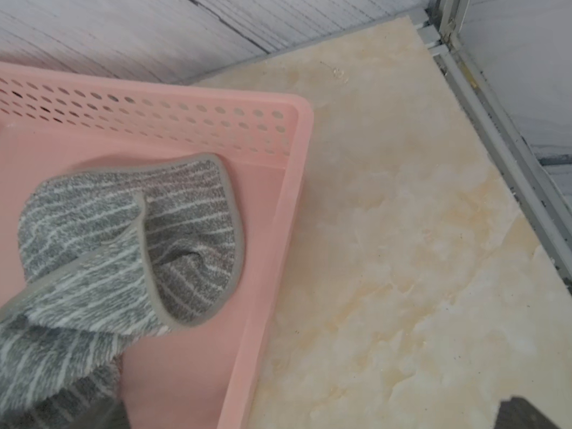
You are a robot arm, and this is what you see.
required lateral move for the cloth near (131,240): Left
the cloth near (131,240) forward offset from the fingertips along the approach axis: 16 cm
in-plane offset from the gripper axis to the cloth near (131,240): Left 14 cm, down 7 cm
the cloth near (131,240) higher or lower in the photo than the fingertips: Higher
